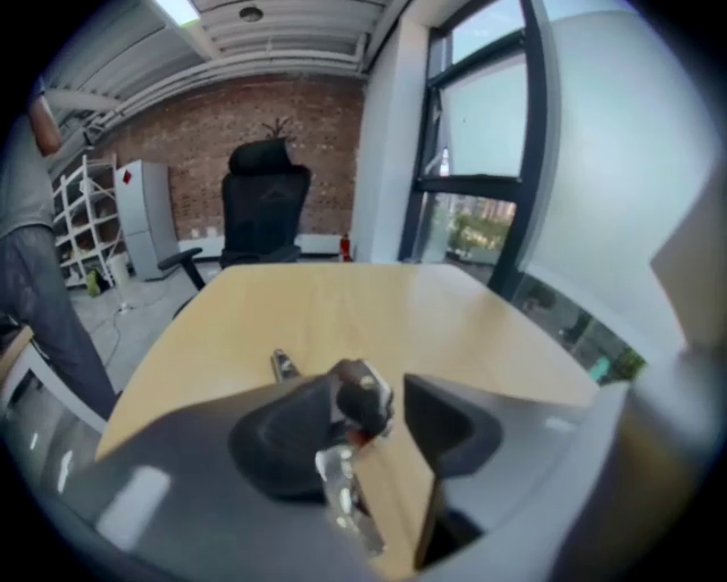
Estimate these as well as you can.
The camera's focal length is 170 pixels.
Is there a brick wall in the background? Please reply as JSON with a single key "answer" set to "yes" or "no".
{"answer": "yes"}
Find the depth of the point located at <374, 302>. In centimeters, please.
Approx. 28.4 cm
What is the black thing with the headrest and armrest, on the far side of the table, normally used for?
Sitting on
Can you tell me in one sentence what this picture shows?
A fisheye view from a gripper over a light wood-coloured table, in a room with a black office chair, a brick wall, large windows and a person standing at the left.
